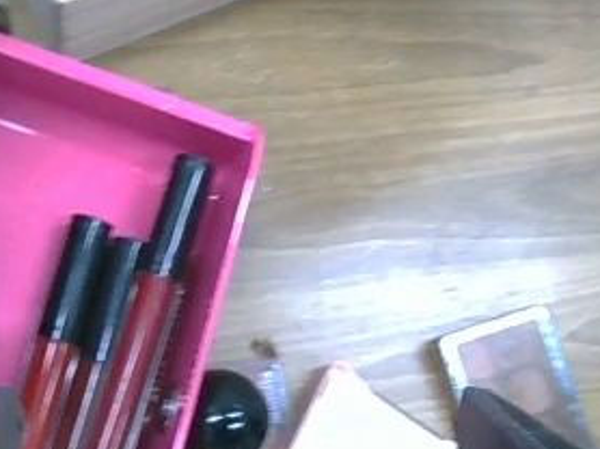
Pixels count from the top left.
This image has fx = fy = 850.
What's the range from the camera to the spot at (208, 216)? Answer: Seen from the camera, the spot at (208, 216) lies at a depth of 10.3in.
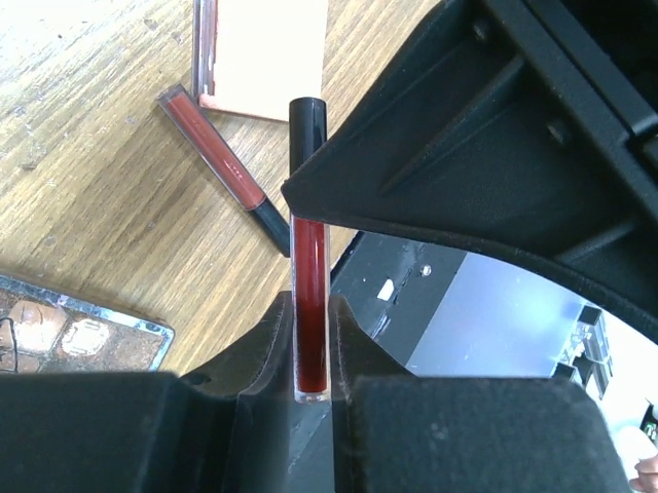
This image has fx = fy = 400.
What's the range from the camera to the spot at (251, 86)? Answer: Seen from the camera, the spot at (251, 86) lies at a depth of 7.4in.
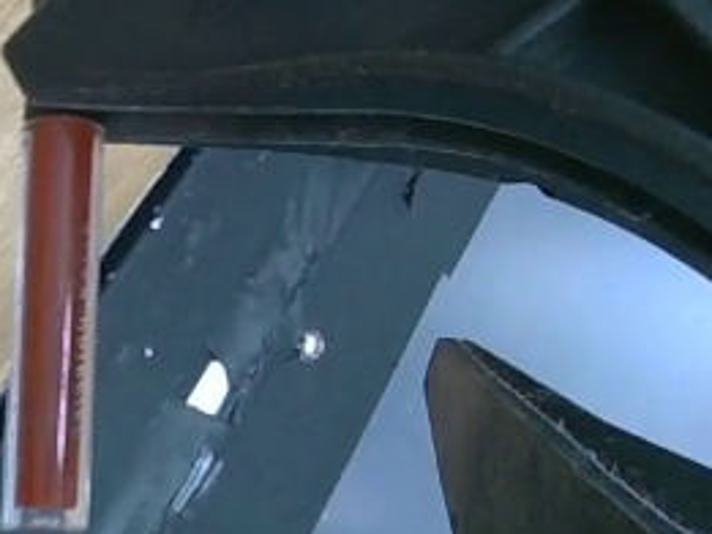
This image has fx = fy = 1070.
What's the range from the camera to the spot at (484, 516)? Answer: Seen from the camera, the spot at (484, 516) lies at a depth of 5.1in.
